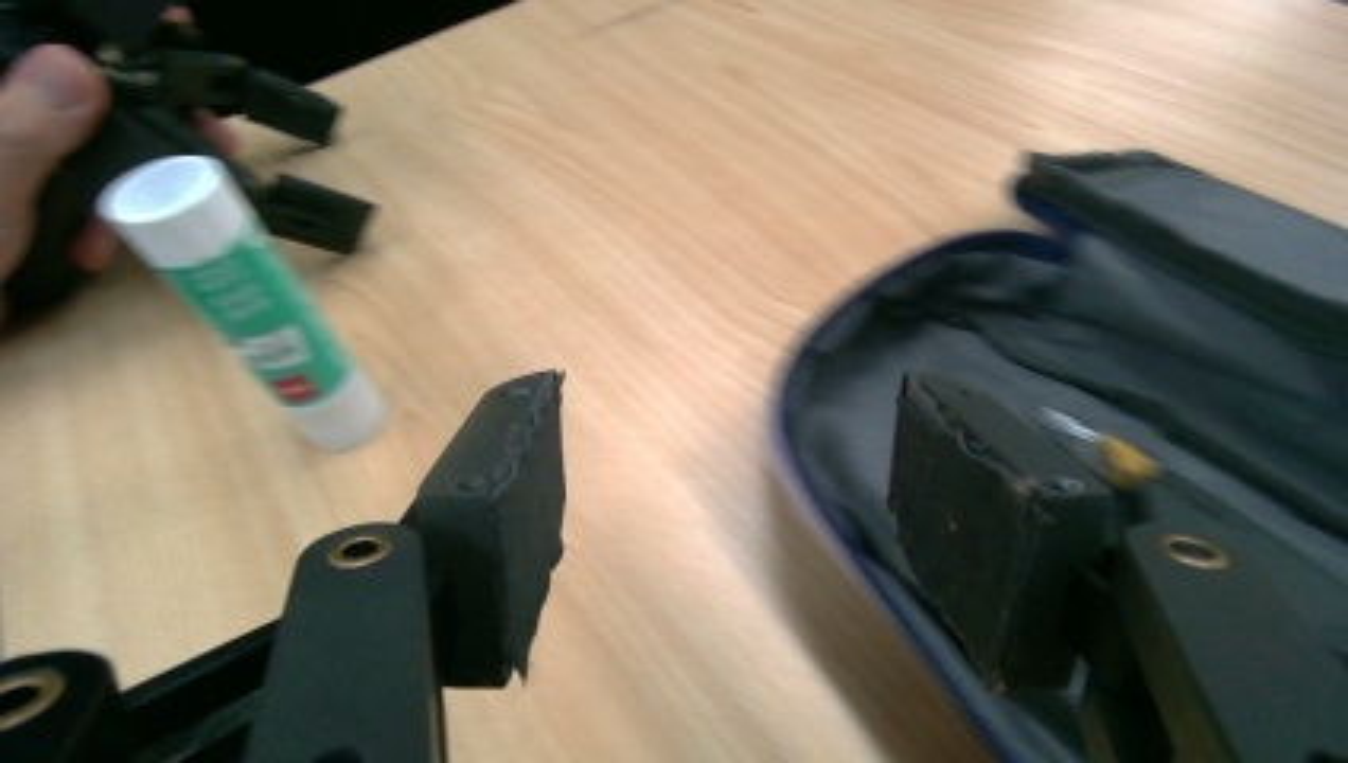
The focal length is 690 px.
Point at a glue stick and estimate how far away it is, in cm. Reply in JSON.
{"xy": [179, 214], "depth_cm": 15.5}
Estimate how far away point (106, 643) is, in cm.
19.4
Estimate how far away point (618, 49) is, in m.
0.384
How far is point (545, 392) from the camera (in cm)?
9.3
